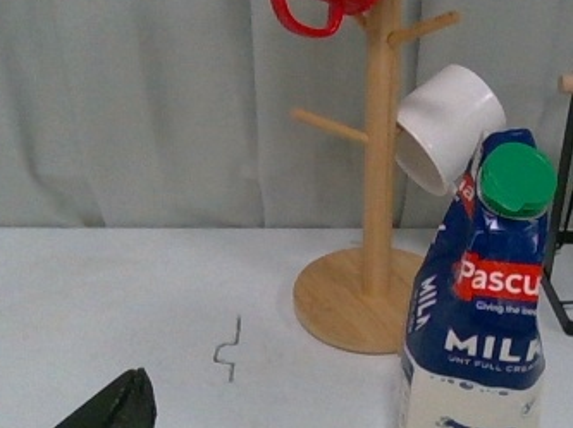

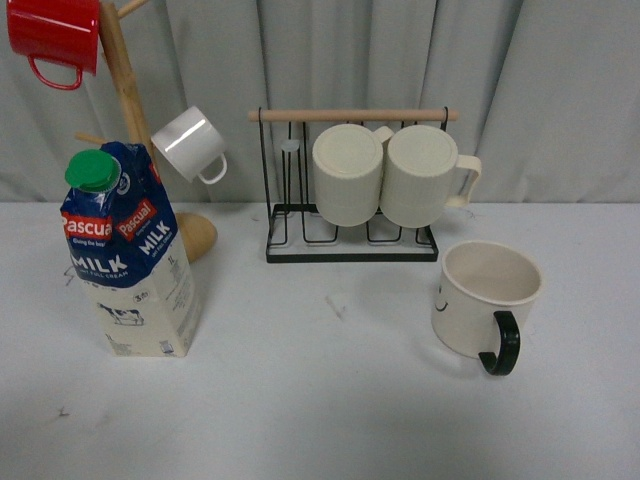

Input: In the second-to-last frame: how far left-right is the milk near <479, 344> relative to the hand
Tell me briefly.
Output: That's 4.5 cm to the right.
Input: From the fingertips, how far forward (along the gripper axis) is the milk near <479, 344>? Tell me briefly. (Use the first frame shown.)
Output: Approximately 16.4 cm.
